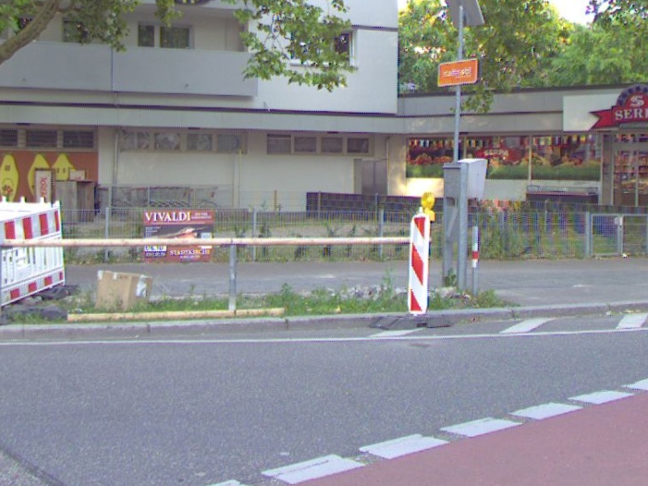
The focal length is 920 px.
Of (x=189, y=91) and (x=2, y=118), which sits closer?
(x=2, y=118)

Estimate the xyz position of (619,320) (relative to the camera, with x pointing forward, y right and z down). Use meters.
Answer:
(10.74, 3.28, 0.81)

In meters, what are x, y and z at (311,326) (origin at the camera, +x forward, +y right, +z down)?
(9.95, -0.15, 0.86)

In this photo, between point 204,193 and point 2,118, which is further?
point 204,193

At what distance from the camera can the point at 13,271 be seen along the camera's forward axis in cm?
994

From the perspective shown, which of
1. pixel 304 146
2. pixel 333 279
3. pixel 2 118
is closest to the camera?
pixel 333 279

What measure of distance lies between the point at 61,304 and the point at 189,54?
2041cm

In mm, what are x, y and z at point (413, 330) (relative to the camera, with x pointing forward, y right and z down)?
(9581, 890, 847)

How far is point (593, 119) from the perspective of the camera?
1076 inches

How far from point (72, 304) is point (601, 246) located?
499 inches

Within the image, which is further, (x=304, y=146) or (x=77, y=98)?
(x=304, y=146)

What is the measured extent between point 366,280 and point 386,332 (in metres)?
3.68

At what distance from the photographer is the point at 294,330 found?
9475 millimetres

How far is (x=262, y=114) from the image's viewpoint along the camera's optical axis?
28.8 meters

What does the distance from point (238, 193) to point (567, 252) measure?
14.6m

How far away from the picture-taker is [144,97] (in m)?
29.2

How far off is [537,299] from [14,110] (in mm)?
18870

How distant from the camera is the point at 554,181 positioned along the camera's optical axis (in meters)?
30.2

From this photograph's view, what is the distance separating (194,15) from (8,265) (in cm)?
2219

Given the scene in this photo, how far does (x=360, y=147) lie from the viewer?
32.8m

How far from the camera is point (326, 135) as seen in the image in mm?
32278

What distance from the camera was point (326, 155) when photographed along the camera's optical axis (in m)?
31.7

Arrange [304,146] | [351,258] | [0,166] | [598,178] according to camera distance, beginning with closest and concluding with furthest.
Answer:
[351,258]
[0,166]
[598,178]
[304,146]
